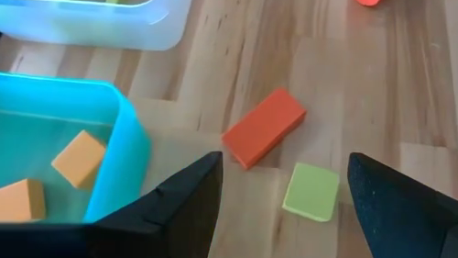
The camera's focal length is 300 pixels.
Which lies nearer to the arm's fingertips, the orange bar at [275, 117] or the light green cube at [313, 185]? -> the light green cube
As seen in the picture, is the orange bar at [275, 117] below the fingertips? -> no
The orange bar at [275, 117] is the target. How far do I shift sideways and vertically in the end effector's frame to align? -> 0.002 m left / 0.022 m down
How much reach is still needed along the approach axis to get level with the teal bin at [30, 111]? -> 0.132 m
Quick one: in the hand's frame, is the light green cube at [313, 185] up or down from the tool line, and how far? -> 0.051 m down
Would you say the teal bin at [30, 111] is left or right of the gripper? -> left
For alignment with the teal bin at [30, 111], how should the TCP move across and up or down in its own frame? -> 0.204 m left / 0.024 m down
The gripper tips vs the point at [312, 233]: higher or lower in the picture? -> higher
